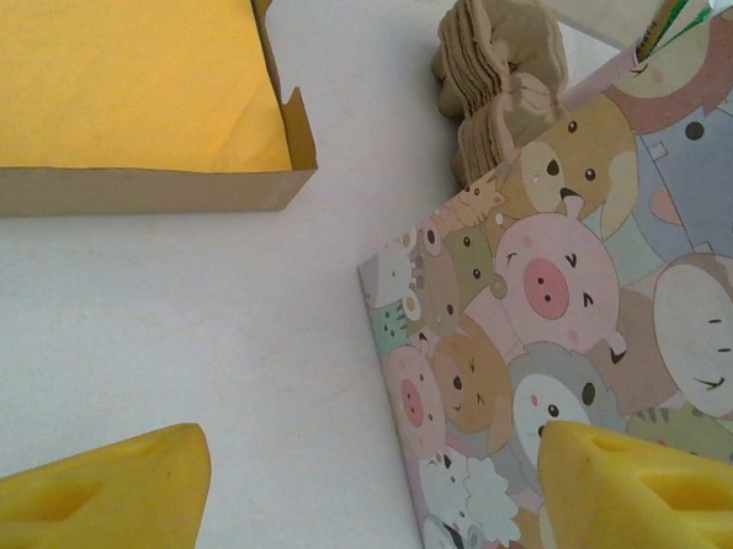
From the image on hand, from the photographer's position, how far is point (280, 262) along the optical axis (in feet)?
1.061

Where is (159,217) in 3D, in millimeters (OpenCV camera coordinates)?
(-125, -35, 291)

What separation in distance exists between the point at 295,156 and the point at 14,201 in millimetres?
156

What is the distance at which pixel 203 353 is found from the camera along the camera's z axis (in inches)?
11.07

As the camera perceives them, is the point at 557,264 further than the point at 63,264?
No

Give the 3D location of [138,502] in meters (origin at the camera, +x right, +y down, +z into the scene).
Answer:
(-0.033, 0.033, 0.069)

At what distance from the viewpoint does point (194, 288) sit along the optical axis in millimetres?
289

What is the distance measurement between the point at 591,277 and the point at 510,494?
4.69 inches

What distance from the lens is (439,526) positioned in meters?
0.295

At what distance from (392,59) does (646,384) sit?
36.5 centimetres

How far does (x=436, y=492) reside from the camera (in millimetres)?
293

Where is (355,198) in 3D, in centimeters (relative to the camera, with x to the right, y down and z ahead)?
(-0.9, -5.8, 37.2)

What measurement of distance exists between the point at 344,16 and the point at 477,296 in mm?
311

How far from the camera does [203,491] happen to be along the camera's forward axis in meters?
0.094

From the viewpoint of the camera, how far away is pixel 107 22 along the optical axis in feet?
0.956

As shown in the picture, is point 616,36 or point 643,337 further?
point 616,36

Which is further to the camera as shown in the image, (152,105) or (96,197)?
(152,105)

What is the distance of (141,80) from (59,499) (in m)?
0.283

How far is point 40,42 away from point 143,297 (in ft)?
0.507

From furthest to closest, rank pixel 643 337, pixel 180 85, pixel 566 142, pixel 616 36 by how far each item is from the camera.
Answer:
pixel 616 36, pixel 180 85, pixel 566 142, pixel 643 337

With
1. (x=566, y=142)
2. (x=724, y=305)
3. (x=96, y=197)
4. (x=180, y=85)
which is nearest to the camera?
(x=724, y=305)

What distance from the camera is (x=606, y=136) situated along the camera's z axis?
18.2 centimetres

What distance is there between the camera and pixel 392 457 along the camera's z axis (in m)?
0.323
